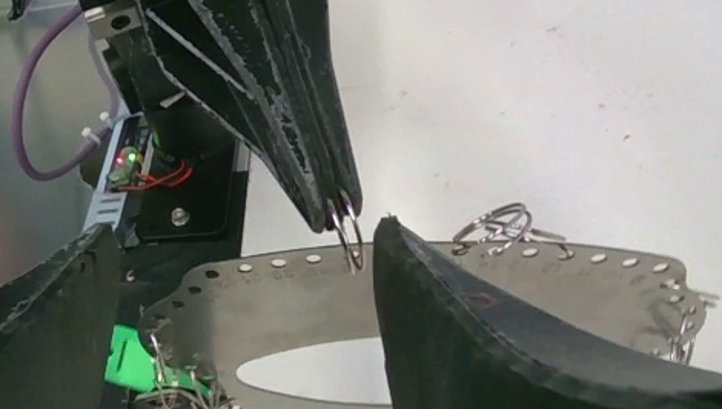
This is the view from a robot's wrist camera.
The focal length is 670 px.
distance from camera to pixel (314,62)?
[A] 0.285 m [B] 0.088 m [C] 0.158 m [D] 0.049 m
C
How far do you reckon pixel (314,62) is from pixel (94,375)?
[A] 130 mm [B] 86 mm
B
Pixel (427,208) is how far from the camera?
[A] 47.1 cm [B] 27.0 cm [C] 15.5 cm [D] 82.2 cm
A
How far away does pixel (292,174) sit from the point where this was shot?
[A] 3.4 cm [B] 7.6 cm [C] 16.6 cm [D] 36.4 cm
C
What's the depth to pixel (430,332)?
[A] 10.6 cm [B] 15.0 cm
A
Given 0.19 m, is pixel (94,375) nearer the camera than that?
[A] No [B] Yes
B
